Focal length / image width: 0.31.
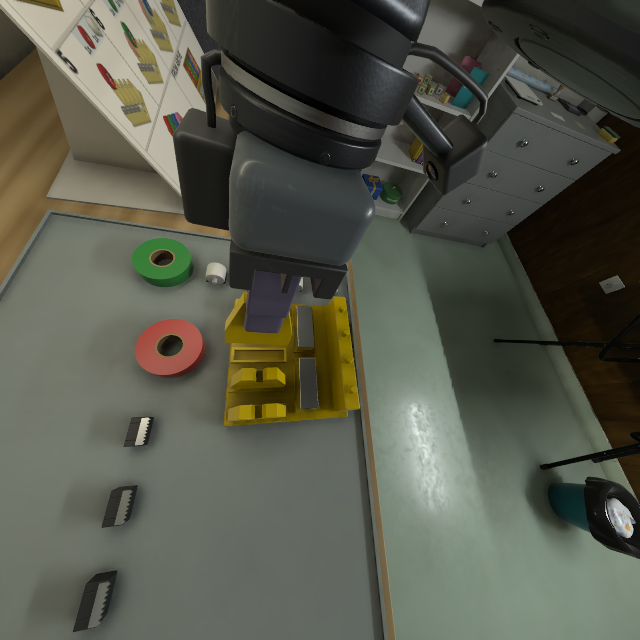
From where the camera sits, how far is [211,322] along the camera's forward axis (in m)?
0.298

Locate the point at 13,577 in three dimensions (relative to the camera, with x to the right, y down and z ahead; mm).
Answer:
(-241, 202, 178)

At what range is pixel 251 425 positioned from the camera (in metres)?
0.262

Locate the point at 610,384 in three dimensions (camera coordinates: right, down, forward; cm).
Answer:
(182.2, 40.4, 141.8)

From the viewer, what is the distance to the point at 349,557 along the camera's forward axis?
0.779 feet

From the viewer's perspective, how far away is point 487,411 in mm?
1368

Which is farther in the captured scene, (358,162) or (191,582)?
(191,582)

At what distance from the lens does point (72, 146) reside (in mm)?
331

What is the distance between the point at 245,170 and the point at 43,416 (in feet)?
1.057

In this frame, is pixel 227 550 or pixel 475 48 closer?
pixel 227 550

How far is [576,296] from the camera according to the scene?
160.1 cm

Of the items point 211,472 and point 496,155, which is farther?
point 496,155

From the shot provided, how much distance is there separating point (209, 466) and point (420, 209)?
2025mm

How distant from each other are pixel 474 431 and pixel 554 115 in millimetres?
1774

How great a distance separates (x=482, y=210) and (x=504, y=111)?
61.0 cm

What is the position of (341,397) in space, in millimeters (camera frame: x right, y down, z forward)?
(25, 90, 262)

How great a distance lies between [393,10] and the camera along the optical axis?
0.067m

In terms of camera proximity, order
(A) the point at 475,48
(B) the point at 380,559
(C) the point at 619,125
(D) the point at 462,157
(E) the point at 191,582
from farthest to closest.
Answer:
1. (C) the point at 619,125
2. (A) the point at 475,48
3. (B) the point at 380,559
4. (E) the point at 191,582
5. (D) the point at 462,157

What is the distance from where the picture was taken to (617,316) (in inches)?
55.52

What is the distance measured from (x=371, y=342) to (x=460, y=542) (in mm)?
1003

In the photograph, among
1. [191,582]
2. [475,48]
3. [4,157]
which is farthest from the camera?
[475,48]

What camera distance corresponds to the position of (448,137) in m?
0.116

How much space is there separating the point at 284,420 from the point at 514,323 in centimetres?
215.2
